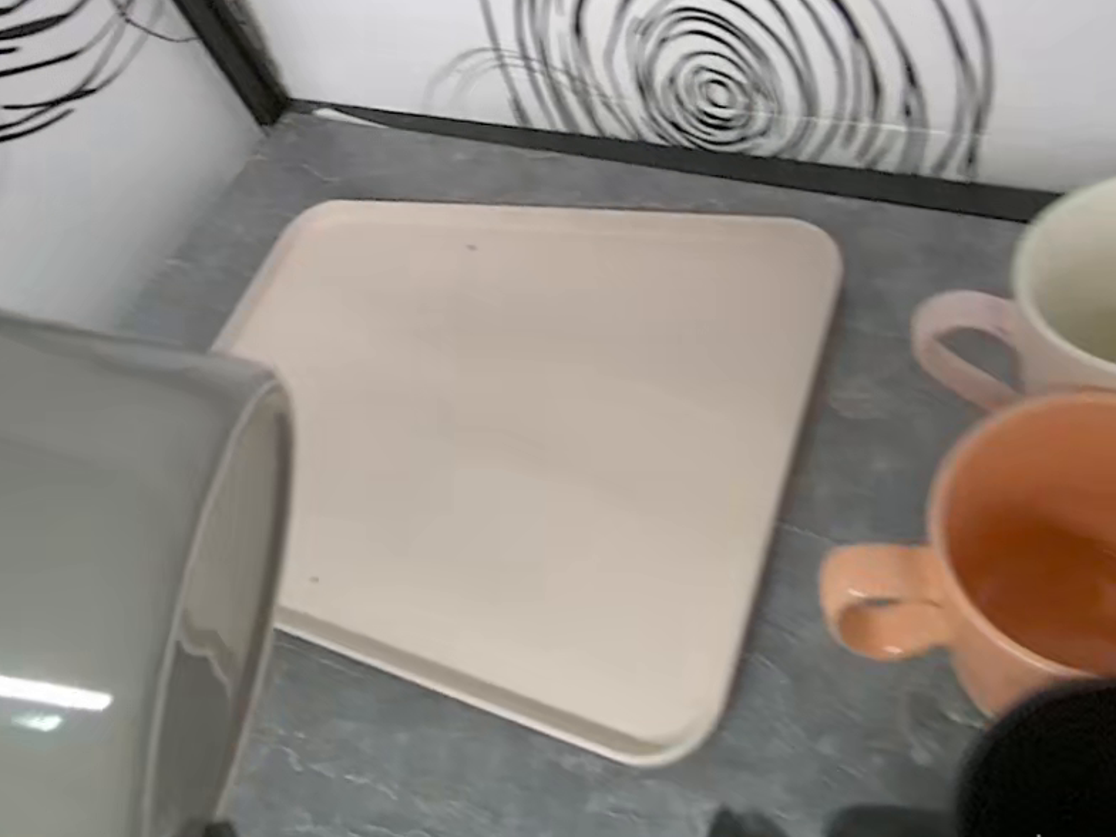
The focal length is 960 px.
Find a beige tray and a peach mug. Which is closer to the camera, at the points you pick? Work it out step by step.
Beige tray: pixel (544, 372), depth ≈ 52.0 cm
Peach mug: pixel (1113, 538), depth ≈ 33.3 cm
Depths: 33.3 < 52.0
Answer: peach mug
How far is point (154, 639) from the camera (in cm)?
12.5
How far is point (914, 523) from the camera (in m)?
0.40
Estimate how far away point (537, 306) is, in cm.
55.1
